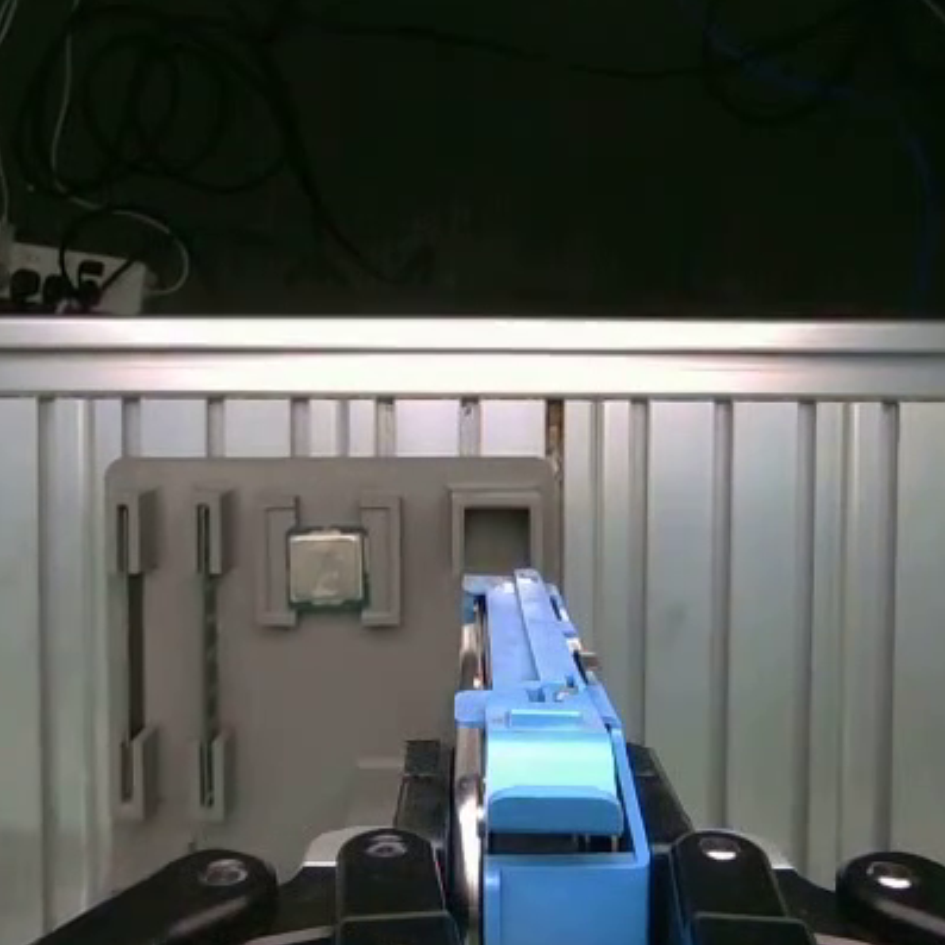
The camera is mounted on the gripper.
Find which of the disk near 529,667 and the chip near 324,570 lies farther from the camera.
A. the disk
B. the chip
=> B. the chip
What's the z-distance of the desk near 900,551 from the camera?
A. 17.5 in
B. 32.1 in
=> A. 17.5 in
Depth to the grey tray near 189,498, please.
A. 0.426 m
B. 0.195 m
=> A. 0.426 m
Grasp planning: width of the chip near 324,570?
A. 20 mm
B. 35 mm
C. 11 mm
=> B. 35 mm
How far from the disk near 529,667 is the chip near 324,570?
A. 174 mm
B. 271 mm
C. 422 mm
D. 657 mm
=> B. 271 mm
